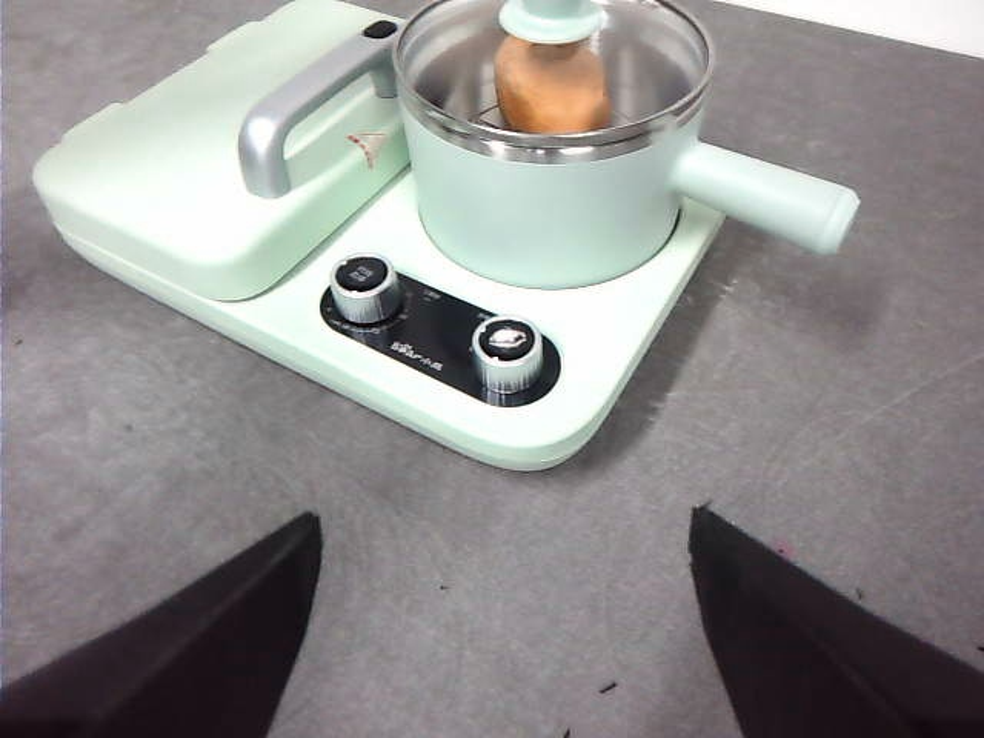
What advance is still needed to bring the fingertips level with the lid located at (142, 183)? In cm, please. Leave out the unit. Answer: 28.3
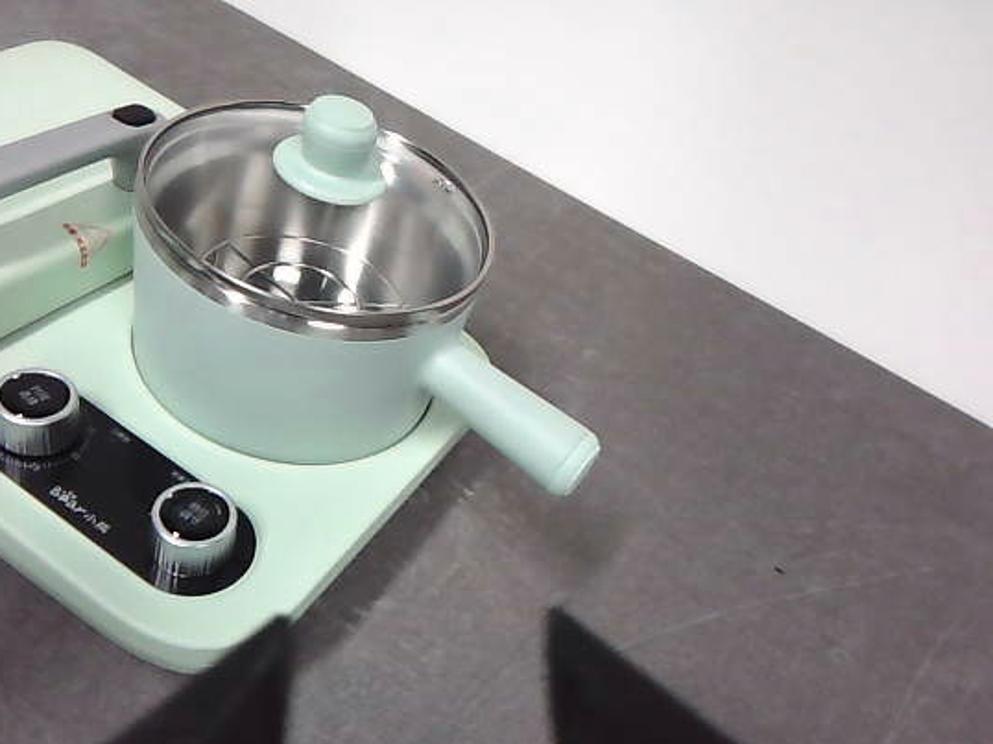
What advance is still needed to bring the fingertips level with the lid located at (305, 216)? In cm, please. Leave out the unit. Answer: 29.0
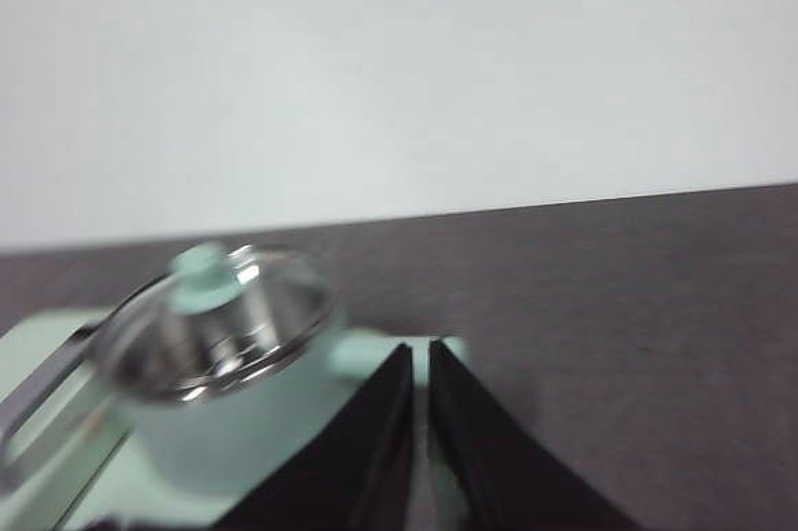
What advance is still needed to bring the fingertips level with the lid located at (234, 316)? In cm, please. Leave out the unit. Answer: 26.2
